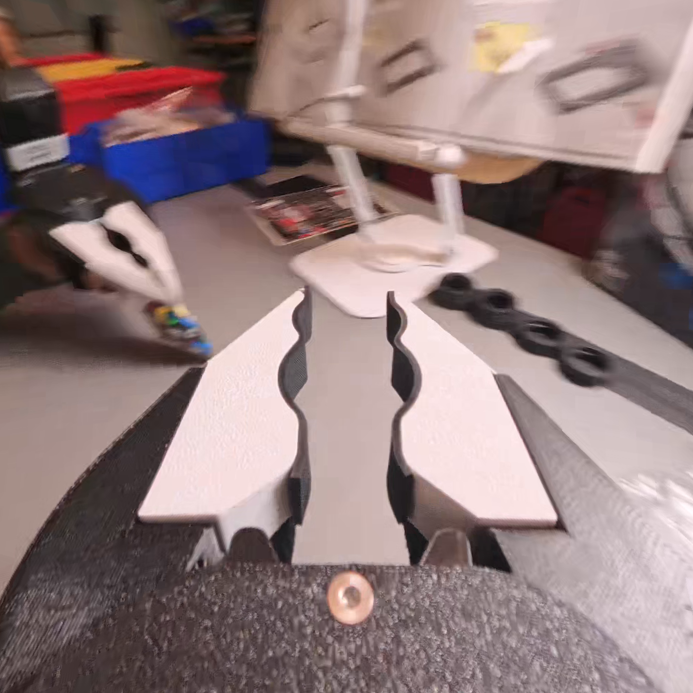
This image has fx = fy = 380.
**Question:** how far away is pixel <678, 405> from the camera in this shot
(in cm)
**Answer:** 30.7 centimeters.

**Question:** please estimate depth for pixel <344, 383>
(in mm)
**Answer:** I'd say 342 millimeters.

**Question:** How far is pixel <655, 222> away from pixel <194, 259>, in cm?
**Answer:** Roughly 52.0 centimeters in a straight line.

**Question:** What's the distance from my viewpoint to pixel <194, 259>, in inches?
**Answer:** I'd say 20.4 inches.

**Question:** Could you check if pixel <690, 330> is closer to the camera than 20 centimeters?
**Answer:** Nope

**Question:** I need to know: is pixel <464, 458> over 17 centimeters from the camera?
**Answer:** Nope

